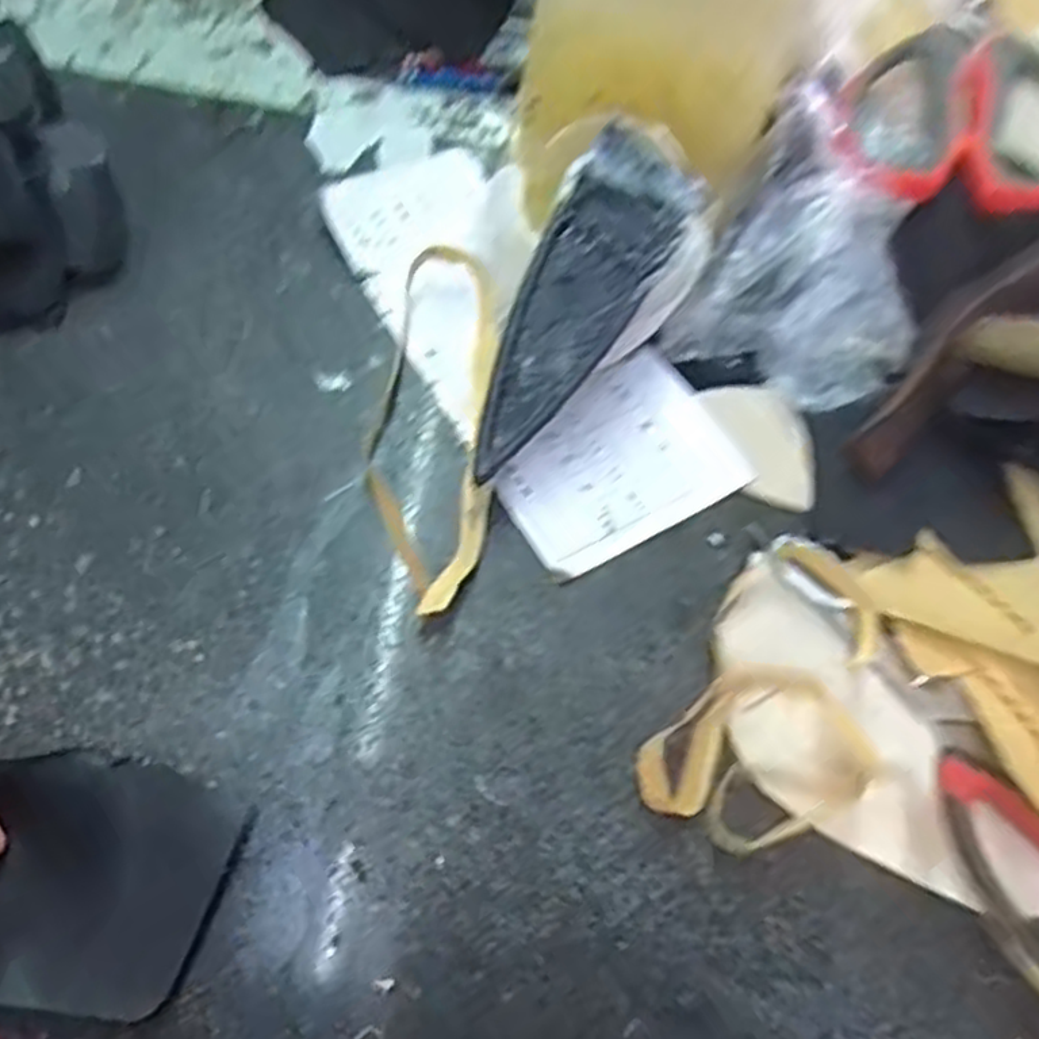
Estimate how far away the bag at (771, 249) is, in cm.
35.6
